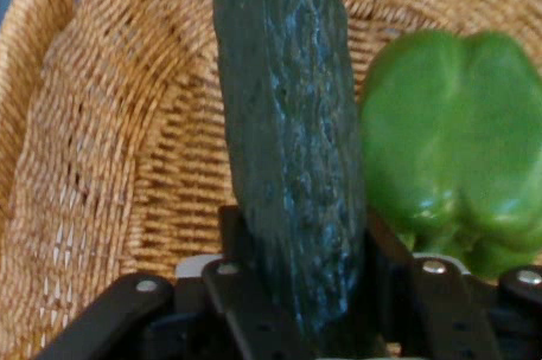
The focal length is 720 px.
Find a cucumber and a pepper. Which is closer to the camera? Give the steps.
Cucumber: pixel (286, 76), depth ≈ 14.5 cm
Pepper: pixel (458, 147), depth ≈ 22.1 cm
Compare the depths: 14.5 < 22.1
Answer: cucumber
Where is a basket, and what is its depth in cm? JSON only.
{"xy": [62, 195], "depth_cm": 26.3}
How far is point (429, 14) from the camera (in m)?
0.303
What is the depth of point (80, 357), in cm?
11.1
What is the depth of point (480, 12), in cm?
30.0
